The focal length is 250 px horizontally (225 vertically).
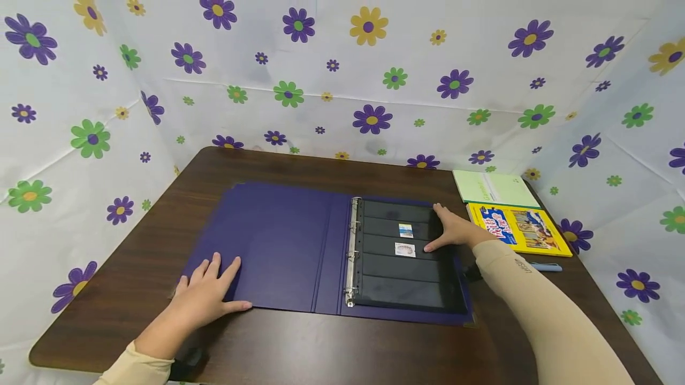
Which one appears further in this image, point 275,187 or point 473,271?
point 275,187

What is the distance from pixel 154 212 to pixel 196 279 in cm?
27.4

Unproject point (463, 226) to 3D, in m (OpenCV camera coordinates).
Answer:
(0.249, 0.078, 0.512)

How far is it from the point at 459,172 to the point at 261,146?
602mm

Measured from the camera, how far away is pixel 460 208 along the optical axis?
655 millimetres

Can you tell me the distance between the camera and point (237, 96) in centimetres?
60.9

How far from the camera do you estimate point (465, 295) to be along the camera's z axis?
481mm

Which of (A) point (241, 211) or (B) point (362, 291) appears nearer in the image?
(B) point (362, 291)

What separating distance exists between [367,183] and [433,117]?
0.252m

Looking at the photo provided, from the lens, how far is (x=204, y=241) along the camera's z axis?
524mm

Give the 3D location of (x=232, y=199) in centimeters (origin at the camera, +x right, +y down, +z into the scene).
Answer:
(-26.8, 1.7, 60.0)

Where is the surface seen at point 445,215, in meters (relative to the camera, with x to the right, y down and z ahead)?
(0.234, 0.057, 0.569)

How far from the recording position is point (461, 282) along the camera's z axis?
0.499 metres

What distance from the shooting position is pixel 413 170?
30.34 inches

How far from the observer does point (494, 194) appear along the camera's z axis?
706mm

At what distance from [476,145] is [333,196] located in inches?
16.60

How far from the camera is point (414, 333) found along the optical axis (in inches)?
17.21

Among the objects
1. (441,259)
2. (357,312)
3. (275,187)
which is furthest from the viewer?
(275,187)

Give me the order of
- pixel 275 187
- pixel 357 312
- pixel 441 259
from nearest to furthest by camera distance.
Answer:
pixel 357 312
pixel 441 259
pixel 275 187

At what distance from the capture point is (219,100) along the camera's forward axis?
25.00 inches

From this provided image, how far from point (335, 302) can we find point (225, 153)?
0.569 m

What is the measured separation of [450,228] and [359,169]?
1.072ft
